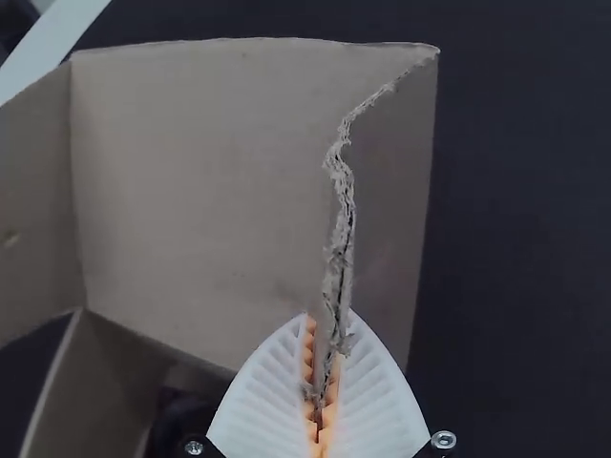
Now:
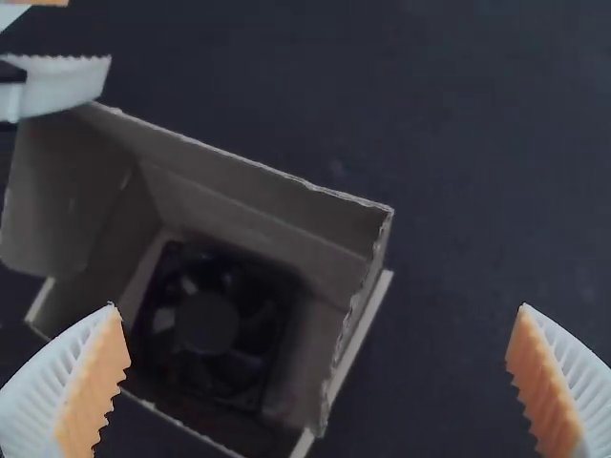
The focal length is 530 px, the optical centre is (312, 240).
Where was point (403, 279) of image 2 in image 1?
[458, 376]
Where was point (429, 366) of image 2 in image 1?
out of view
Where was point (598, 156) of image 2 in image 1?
out of view
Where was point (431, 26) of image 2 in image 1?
[417, 14]
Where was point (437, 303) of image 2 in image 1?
[511, 395]
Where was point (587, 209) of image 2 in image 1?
out of view
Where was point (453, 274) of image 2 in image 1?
[526, 346]
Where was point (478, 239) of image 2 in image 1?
[550, 283]
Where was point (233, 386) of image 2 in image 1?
out of view
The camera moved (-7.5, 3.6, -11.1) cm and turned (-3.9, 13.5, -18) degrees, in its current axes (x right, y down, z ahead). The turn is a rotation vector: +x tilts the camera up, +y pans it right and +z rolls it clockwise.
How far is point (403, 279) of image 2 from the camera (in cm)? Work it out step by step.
Same point in image 1: (458, 376)
Lens distortion: too large to triangulate
Estimated depth ≈ 38.6 cm
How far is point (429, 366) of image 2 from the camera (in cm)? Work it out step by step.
Same point in image 1: out of view, so can't triangulate
Estimated depth ≈ 35.6 cm
